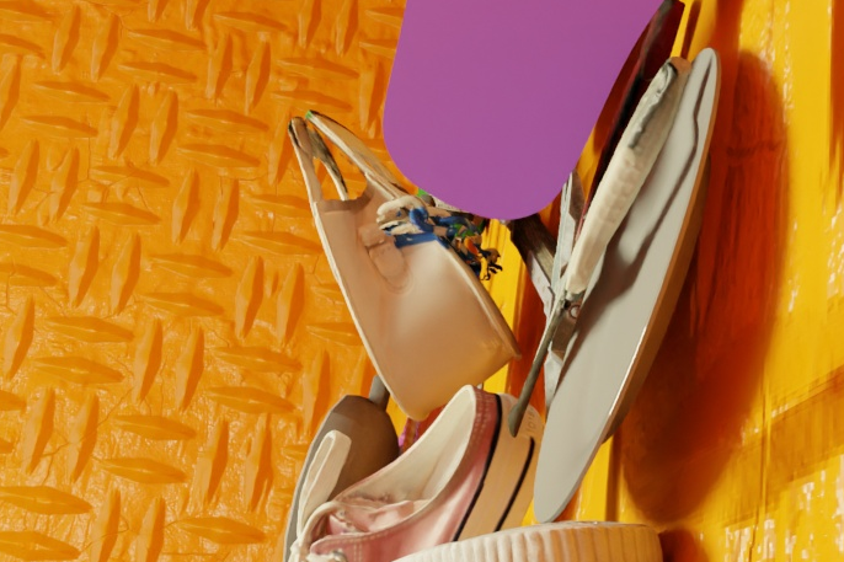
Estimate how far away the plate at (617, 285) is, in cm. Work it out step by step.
Opposite edges: (712, 50), (536, 520)
Actual span ~ 18.1 cm
Span in the image = sqrt((712 - 536)**2 + (520 - 50)**2) = 502 px
Focal length ~ 1130 px
Depth = focal length * actual span / span in the image = 1130 * 18.1 / 502 = 40.7 cm
